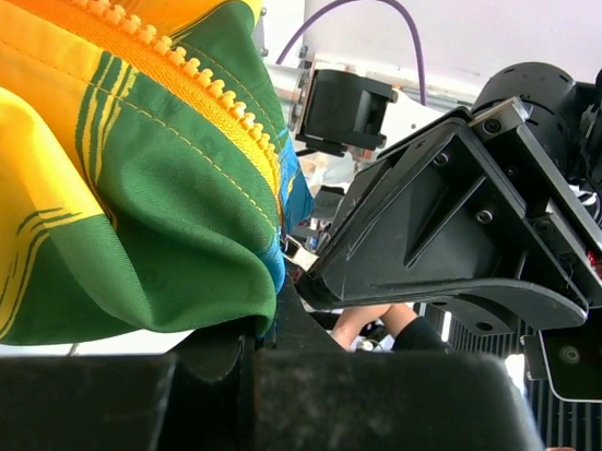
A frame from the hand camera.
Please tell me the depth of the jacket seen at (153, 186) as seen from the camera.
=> The depth is 111 millimetres.
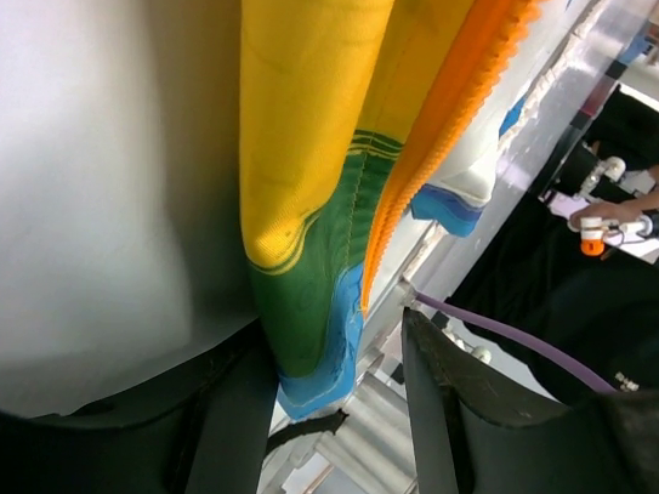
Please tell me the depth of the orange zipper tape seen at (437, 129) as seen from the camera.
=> The depth is 96 millimetres.
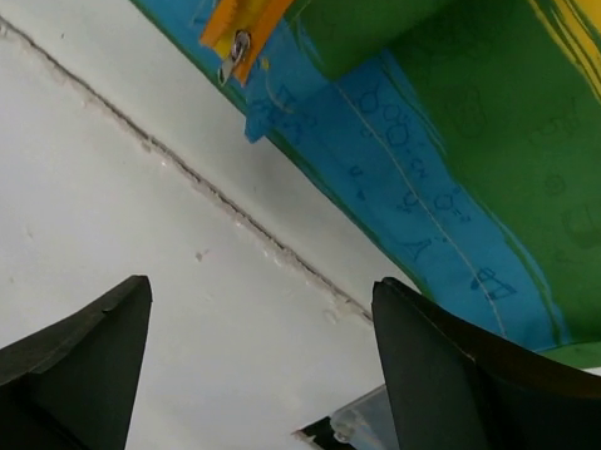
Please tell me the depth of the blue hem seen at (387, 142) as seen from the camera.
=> The depth is 200 millimetres.
